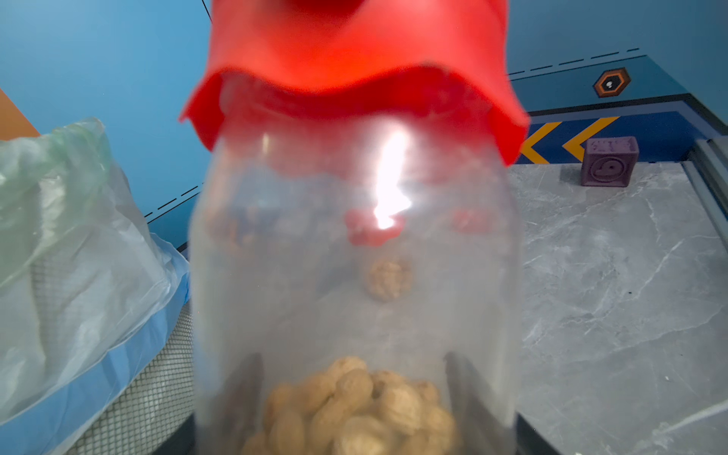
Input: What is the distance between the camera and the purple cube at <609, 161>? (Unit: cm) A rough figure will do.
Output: Maybe 39 cm.
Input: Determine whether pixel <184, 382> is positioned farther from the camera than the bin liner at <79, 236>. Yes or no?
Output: Yes
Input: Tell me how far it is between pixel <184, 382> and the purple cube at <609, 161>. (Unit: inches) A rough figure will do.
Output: I get 23 in.
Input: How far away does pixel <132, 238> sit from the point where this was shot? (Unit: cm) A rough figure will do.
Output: 17 cm or so.
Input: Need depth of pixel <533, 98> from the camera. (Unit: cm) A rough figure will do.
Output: Roughly 53 cm.
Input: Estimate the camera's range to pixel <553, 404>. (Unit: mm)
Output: Pixel <553, 404> sits about 219 mm away.
